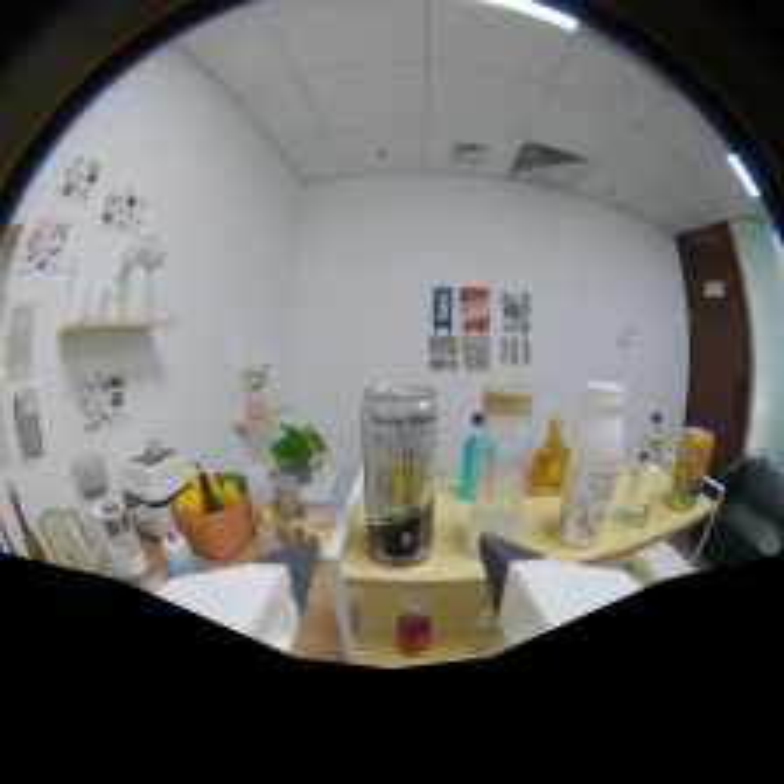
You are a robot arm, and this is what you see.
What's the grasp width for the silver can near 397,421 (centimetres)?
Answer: 4.7 centimetres
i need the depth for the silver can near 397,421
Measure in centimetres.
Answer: 19.7 centimetres
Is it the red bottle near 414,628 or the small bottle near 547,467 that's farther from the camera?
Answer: the small bottle
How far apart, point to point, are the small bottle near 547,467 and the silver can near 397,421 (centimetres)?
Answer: 23.0 centimetres
